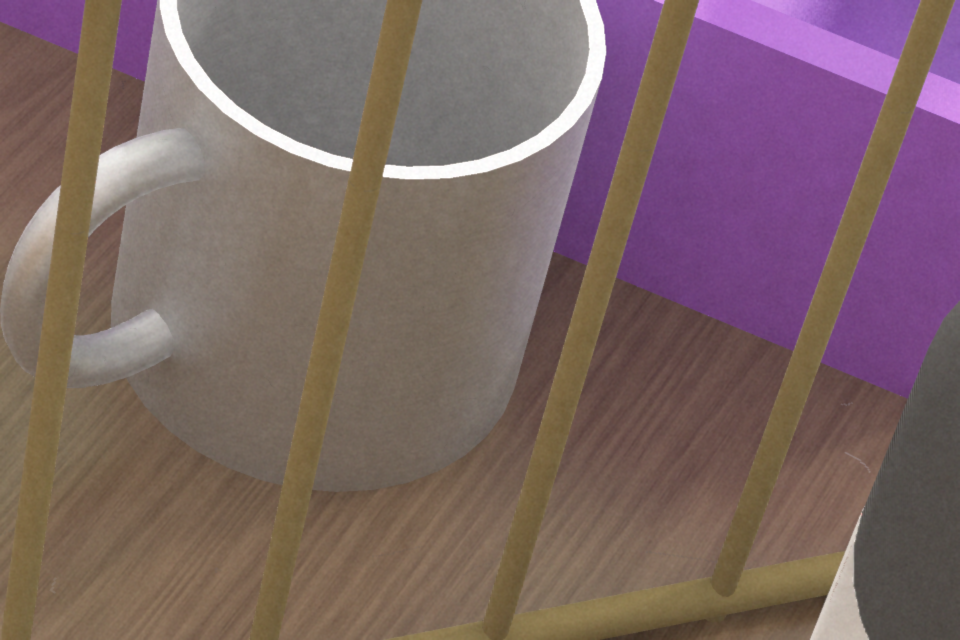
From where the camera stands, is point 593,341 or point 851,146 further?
point 851,146

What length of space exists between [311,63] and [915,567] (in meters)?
0.268

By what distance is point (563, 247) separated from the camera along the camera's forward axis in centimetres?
75.9

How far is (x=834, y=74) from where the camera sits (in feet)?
2.298

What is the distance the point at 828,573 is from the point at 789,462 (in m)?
0.036

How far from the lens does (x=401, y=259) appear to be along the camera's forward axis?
0.659 m

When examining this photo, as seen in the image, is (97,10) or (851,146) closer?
(97,10)

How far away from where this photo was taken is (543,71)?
0.703 m

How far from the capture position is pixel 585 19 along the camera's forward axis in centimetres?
67.9

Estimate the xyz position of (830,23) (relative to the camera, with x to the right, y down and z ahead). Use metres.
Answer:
(0.079, -0.067, 0.819)

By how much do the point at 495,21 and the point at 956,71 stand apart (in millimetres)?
148

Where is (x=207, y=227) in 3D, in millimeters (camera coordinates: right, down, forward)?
(-50, -17, 667)

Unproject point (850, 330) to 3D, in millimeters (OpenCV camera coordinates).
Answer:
(76, 2, 744)

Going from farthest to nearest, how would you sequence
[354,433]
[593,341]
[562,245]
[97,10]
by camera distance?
[562,245] → [354,433] → [593,341] → [97,10]

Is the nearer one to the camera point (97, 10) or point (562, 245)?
point (97, 10)

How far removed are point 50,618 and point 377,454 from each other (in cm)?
7.1

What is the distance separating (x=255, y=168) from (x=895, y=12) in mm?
226

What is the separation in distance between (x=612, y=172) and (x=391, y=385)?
8.1 centimetres

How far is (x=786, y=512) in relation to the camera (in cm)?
72.4

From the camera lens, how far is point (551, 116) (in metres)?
0.703

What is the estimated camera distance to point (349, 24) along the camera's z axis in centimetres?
72.4

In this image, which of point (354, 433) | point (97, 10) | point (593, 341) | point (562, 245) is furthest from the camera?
point (562, 245)

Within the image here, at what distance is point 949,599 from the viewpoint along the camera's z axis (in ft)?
1.599
